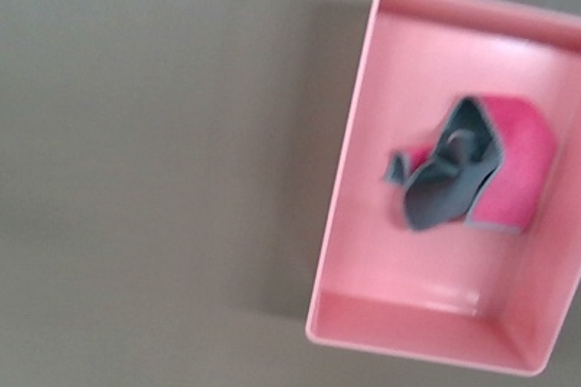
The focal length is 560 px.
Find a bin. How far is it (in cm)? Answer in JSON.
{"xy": [346, 231], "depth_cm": 60.6}
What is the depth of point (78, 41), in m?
0.537
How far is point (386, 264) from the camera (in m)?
0.619
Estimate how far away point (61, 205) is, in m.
0.595
